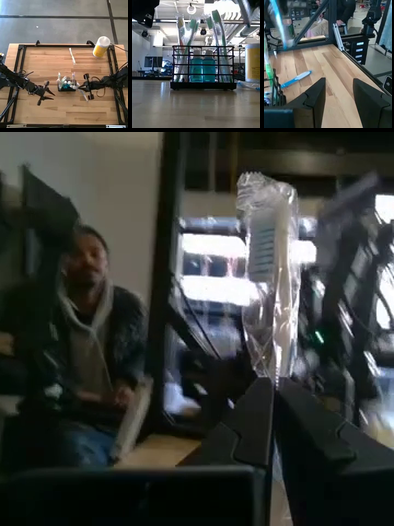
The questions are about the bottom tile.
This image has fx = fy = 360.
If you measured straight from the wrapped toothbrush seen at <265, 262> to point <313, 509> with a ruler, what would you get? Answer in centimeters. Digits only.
7.7
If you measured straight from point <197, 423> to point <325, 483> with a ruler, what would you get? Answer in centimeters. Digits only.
63.3
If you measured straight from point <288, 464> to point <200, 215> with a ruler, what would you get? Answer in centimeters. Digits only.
360.6
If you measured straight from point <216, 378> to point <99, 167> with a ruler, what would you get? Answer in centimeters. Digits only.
326.9
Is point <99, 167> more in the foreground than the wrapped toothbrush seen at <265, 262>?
No.
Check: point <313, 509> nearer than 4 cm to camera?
No.
